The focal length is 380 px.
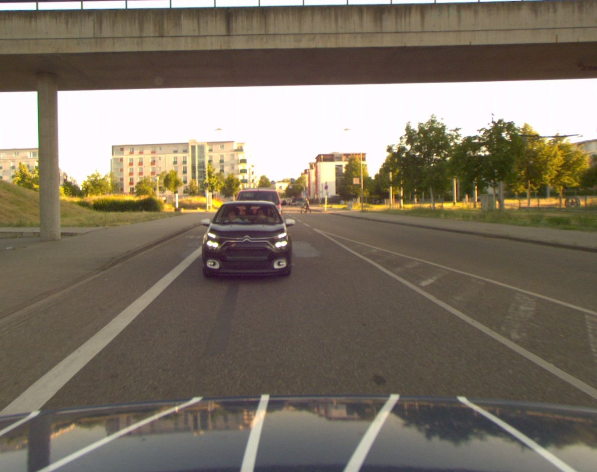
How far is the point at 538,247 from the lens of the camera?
13.6m

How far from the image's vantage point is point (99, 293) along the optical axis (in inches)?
257

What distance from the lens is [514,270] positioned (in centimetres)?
910

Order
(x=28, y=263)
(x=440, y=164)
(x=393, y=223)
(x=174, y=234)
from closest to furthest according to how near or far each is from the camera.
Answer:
(x=28, y=263)
(x=174, y=234)
(x=393, y=223)
(x=440, y=164)

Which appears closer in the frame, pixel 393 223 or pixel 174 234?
pixel 174 234

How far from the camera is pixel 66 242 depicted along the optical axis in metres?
12.4

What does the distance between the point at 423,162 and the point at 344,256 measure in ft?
73.2

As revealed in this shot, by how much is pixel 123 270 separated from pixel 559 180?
57.1 m

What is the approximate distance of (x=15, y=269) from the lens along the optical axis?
8.09m

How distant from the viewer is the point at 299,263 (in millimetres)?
9678

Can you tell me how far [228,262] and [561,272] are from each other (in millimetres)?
7288

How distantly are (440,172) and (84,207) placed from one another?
30101mm

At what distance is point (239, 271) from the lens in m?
6.58

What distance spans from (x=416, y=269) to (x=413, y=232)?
1020cm

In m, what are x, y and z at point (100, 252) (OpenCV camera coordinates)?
(-5.63, 0.45, 10.38)

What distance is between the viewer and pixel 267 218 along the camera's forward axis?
8.78 meters

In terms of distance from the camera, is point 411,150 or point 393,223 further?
point 411,150

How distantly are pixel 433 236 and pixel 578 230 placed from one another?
17.9 ft

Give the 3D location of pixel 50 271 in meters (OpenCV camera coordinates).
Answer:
(-5.44, 0.77, 7.97)

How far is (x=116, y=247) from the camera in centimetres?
1139

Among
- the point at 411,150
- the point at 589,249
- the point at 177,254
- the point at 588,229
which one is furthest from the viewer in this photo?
the point at 411,150

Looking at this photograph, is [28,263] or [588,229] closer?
[28,263]

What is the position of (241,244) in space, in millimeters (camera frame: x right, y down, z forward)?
(-1031, 133, 6664)
